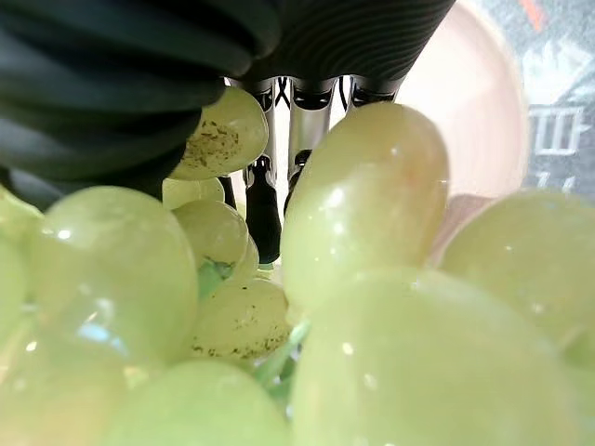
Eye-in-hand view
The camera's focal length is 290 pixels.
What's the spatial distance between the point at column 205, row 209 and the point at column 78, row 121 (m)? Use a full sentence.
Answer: distance from the point at column 205, row 209 to the point at column 78, row 121 is roughly 0.042 m
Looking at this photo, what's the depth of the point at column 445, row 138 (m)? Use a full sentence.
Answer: The point at column 445, row 138 appears at a camera distance of 0.143 m.
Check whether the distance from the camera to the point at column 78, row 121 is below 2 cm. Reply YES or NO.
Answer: NO
